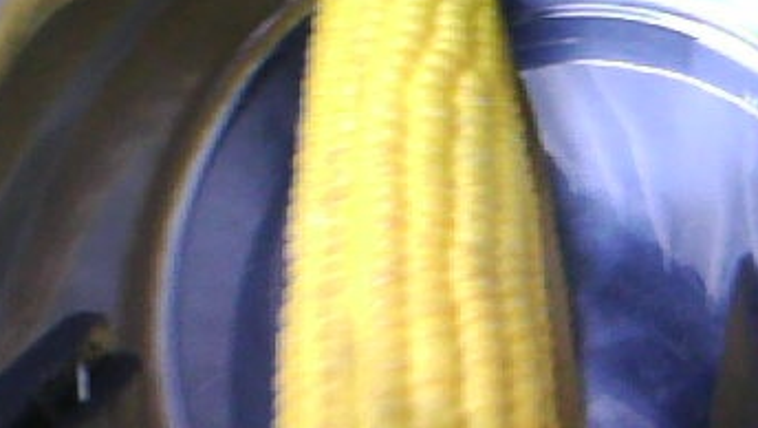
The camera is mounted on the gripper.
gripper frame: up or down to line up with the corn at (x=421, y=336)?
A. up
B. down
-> B.
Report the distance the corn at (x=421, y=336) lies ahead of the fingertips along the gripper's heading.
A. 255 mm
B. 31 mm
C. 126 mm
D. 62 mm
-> D.
